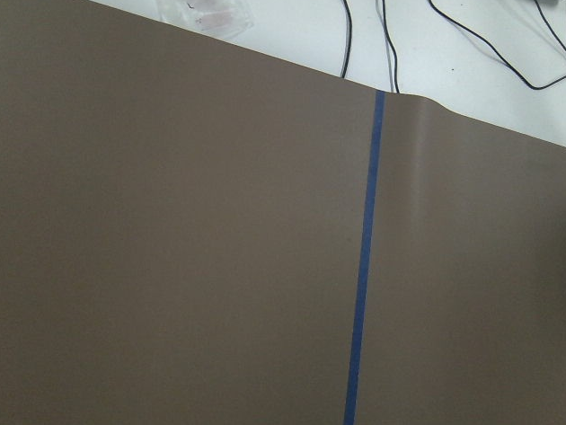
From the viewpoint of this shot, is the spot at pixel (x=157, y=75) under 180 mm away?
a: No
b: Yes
a
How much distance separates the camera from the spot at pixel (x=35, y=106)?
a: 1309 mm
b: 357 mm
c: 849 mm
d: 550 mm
b
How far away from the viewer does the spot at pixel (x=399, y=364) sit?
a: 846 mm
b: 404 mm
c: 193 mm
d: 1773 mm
b
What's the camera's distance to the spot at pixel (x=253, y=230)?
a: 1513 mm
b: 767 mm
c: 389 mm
c
